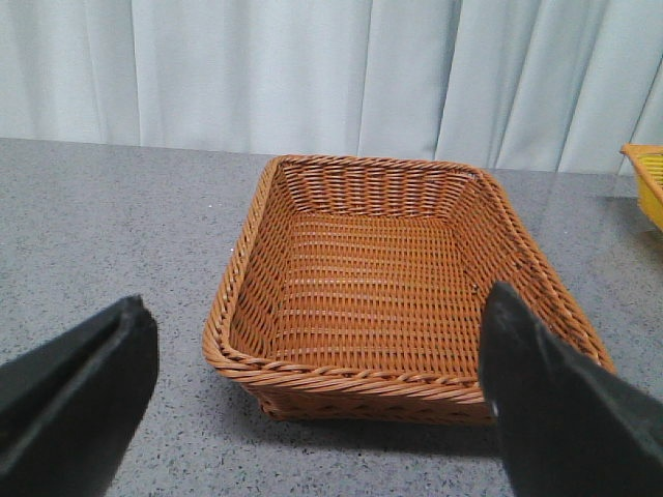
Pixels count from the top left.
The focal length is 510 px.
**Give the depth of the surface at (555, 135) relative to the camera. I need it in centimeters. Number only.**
75.2

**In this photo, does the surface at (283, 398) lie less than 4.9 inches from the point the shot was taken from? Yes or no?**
no

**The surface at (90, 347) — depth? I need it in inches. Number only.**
3.1

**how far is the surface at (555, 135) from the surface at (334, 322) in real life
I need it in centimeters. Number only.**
52.4

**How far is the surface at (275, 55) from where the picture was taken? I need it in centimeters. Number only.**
68.5

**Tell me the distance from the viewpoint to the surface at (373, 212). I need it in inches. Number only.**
22.4

